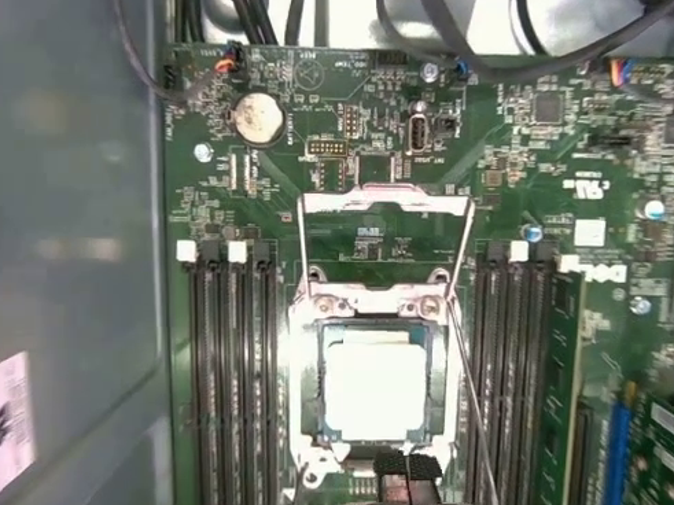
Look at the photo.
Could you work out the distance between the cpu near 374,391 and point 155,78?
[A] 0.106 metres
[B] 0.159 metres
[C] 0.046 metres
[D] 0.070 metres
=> B
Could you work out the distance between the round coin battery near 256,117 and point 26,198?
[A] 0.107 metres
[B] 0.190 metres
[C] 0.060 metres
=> A
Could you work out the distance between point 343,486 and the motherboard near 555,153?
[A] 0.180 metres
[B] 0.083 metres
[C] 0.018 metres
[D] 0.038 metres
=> A
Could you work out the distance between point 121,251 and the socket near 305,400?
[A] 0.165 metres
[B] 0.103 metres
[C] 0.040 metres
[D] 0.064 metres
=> B
